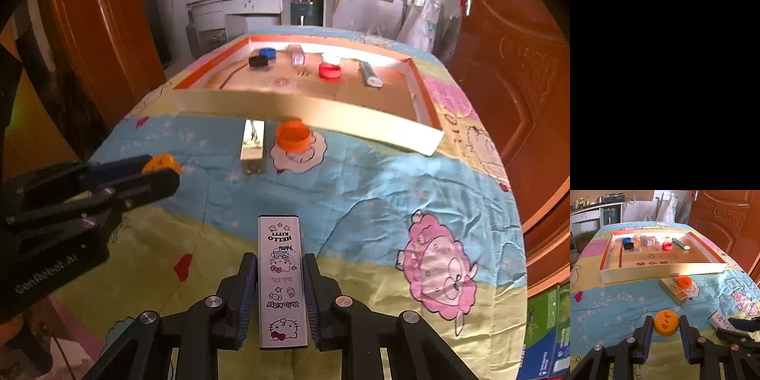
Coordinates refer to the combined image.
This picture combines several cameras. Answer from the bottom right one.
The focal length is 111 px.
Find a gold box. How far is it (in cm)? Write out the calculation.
Location: (673, 291)
Opposite edges: (662, 278), (684, 302)
Apparent size = sqrt((684 - 662)**2 + (302 - 278)**2) = 33 px
Physical size ~ 5.9 cm
Depth = focal length * physical size / apparent size = 111 * 5.9 / 33 = 19.8 cm
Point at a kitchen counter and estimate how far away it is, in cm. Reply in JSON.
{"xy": [592, 209], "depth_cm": 95.3}
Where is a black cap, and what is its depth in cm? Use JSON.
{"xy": [628, 246], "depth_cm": 27.3}
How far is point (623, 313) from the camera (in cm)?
16.0
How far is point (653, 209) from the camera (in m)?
1.65
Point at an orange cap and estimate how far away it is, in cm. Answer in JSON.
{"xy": [684, 281], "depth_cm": 21.5}
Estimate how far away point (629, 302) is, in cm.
17.6
